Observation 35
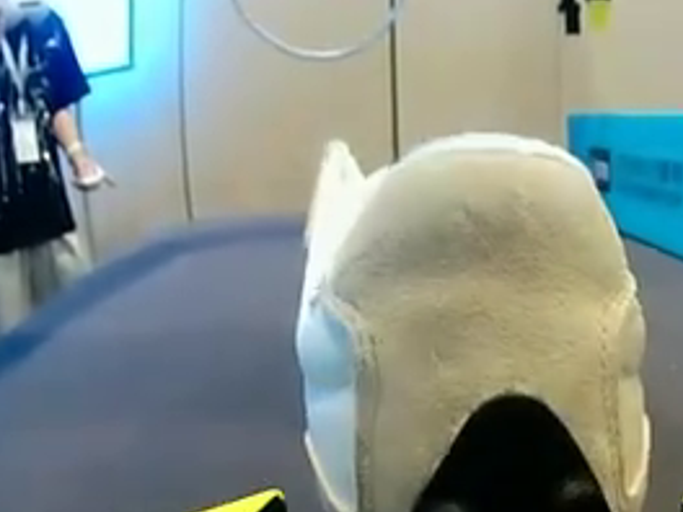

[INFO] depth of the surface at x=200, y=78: 77.0 in.
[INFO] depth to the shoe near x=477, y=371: 3.1 in.
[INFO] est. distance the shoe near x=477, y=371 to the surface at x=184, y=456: 7.2 in.
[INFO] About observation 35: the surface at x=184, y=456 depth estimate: 8.8 in.
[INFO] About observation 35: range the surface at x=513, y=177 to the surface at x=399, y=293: 1.0 in.
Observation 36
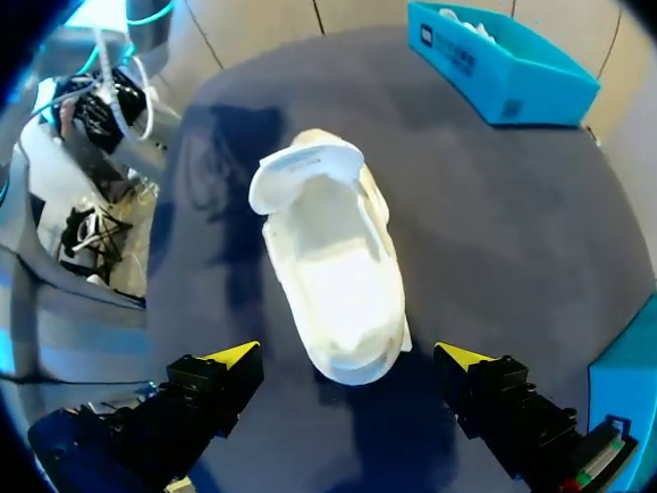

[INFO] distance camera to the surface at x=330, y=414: 8.4 in.
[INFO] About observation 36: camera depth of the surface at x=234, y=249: 12.2 in.
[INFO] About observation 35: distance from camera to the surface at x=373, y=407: 3.4 in.
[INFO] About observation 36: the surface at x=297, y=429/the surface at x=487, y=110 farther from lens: The surface at x=487, y=110.
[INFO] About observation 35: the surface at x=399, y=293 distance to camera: 3.4 in.
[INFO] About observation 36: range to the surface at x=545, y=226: 8.7 in.
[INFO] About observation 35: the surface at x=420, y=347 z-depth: 3.3 in.
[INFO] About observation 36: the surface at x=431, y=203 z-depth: 10.6 in.
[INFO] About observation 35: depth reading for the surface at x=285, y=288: 18.3 in.
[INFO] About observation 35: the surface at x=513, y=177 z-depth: 3.1 in.
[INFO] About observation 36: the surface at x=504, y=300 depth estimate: 8.3 in.
